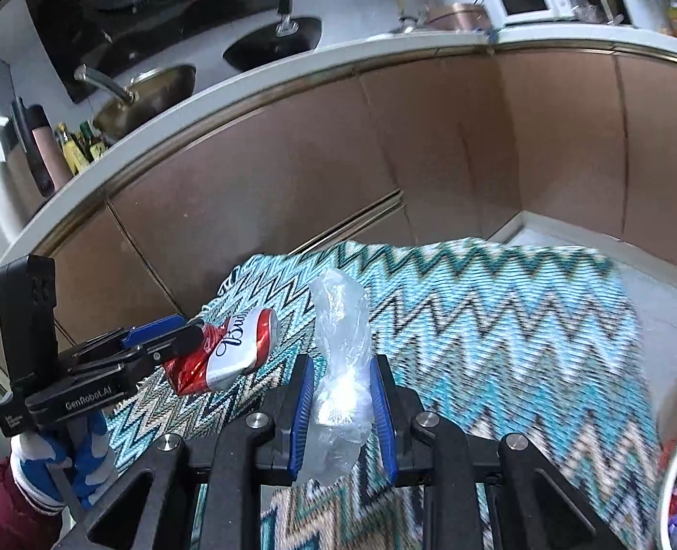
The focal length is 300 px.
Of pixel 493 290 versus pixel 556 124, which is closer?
pixel 493 290

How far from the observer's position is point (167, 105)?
586 mm

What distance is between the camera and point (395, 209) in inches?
28.37

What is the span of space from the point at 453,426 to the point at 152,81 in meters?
0.82

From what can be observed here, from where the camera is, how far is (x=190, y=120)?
42.9 centimetres

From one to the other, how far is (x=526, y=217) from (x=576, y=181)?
30.4 centimetres

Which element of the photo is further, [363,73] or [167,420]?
[363,73]

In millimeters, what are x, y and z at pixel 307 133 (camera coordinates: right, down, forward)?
(-63, -288, 552)

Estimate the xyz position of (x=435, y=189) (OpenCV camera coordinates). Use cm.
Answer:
(26.7, -23.9, 76.8)

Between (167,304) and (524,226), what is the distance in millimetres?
1277

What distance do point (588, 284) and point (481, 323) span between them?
133 mm

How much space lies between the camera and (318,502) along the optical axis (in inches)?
6.94

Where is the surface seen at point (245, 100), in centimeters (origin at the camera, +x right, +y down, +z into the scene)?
(-17.4, -32.8, 46.8)

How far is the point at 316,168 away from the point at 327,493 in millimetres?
563

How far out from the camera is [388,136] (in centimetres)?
64.4

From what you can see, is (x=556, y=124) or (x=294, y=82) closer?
(x=294, y=82)

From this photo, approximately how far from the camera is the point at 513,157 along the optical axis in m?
0.91

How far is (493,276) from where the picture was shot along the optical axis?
0.981 feet

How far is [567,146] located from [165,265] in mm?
1183

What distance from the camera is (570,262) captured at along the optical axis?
259 millimetres

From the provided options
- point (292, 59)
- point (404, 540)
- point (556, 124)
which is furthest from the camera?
point (556, 124)

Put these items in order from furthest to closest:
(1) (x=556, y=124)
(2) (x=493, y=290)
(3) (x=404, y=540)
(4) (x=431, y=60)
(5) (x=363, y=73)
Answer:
(1) (x=556, y=124), (4) (x=431, y=60), (5) (x=363, y=73), (2) (x=493, y=290), (3) (x=404, y=540)

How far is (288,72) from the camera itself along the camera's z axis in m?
0.48
